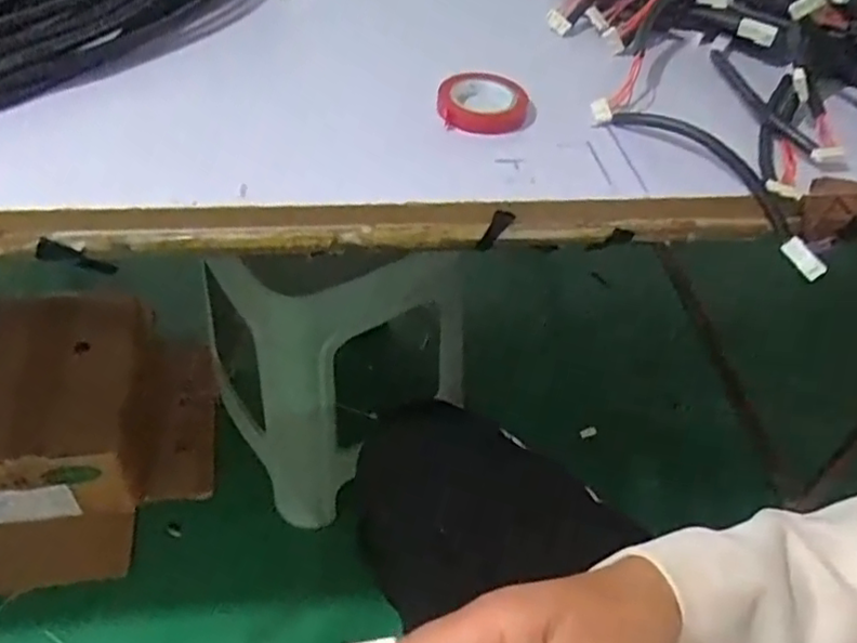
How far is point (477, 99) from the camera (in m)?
0.451
